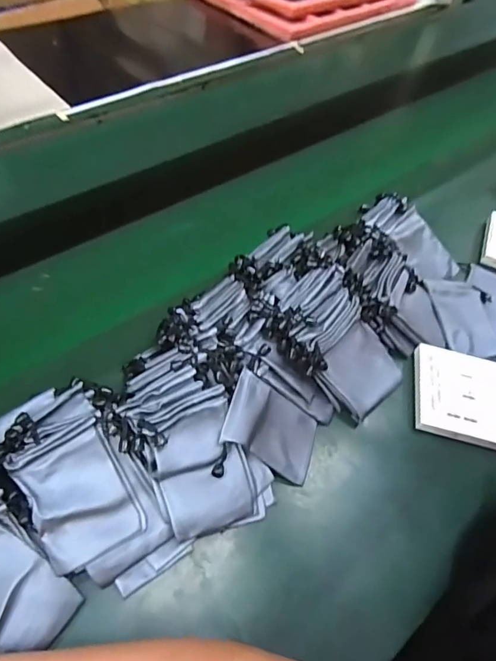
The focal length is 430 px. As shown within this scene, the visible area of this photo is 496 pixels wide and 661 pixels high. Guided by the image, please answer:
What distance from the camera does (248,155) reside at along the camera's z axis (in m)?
0.790

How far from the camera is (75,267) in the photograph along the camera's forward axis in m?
0.551

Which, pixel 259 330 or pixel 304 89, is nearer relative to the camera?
pixel 259 330

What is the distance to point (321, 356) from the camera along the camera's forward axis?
45.8 centimetres

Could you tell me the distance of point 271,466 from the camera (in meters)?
0.421

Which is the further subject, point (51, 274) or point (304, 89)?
point (304, 89)

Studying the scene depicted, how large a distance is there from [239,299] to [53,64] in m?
1.394

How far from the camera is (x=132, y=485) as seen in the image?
0.364 meters

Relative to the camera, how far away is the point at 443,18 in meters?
1.296

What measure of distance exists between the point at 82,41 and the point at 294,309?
1.499m

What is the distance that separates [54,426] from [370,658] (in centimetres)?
32.7

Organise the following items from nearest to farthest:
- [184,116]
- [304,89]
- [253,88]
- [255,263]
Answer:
[255,263]
[184,116]
[253,88]
[304,89]

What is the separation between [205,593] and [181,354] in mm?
211

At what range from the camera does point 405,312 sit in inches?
21.95

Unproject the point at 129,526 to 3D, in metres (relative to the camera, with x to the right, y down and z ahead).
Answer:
(-0.101, 0.166, 0.354)

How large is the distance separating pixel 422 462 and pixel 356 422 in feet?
0.247

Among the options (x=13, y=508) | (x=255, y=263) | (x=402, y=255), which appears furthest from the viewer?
(x=402, y=255)

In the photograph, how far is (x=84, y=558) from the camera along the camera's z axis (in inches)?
13.04

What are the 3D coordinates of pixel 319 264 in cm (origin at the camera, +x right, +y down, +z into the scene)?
(7.8, -7.3, 50.5)

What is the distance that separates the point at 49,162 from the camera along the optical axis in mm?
717

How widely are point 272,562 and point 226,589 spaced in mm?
47

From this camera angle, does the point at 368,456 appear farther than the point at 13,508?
Yes

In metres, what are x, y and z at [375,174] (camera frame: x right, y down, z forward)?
(0.213, -0.264, 0.778)
